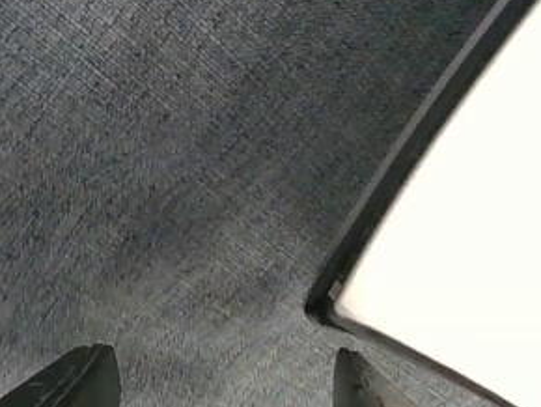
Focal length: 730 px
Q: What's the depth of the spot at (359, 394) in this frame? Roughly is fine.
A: It's roughly 11 centimetres from the lens.
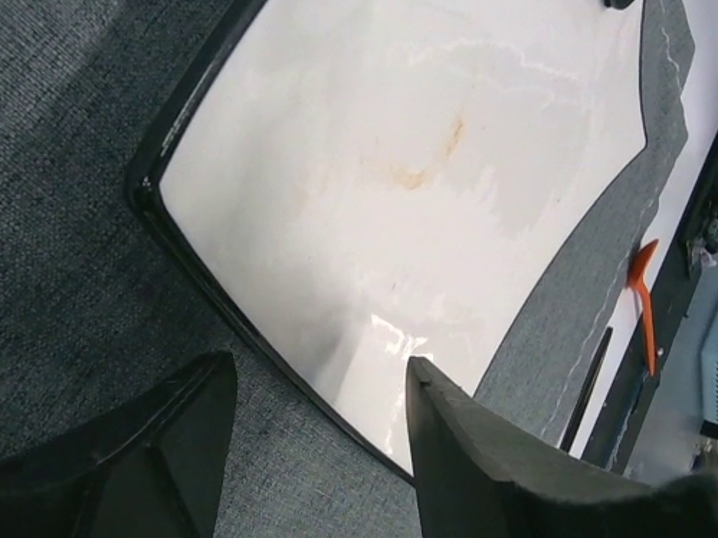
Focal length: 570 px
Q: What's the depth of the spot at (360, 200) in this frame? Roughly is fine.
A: It's roughly 17 centimetres from the lens.
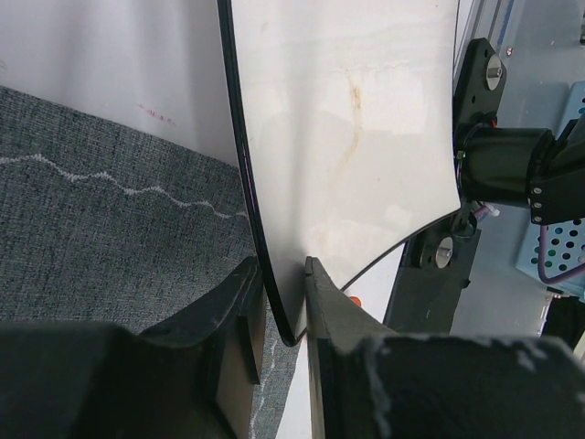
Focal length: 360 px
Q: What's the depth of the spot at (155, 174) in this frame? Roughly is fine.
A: It's roughly 14 centimetres from the lens.
